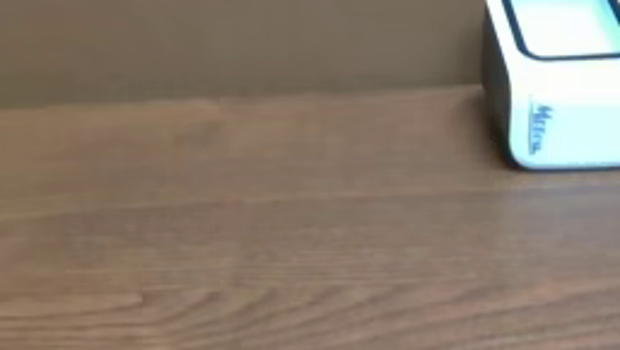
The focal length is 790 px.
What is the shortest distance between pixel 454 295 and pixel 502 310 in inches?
0.93

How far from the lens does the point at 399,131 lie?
1.825ft

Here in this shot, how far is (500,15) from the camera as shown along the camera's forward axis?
1.702ft

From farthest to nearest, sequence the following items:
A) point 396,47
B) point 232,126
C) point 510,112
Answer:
point 396,47, point 232,126, point 510,112

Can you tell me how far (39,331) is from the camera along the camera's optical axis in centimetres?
37.2

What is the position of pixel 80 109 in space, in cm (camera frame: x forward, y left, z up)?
(60.5, 18.1, 5.1)

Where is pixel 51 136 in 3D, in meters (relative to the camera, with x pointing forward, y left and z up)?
(0.563, 0.191, 0.029)

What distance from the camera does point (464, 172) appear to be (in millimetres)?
503

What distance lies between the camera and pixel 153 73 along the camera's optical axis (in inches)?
24.76

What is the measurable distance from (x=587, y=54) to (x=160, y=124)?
29.2 centimetres

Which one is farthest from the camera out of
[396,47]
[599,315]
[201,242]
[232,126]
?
[396,47]

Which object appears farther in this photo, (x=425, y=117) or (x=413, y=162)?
(x=425, y=117)

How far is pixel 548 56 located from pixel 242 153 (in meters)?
0.201

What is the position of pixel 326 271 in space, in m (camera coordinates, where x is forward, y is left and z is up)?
(0.414, -0.008, -0.051)

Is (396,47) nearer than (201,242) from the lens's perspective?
No

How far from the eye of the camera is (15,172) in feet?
1.689

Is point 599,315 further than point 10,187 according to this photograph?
No

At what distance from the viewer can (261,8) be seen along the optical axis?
23.79 inches

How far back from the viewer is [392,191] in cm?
48.6

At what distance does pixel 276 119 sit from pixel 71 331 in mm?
253

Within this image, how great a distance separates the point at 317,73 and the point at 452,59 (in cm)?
10.5

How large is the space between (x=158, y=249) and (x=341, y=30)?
261 mm

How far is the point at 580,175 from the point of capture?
0.500m
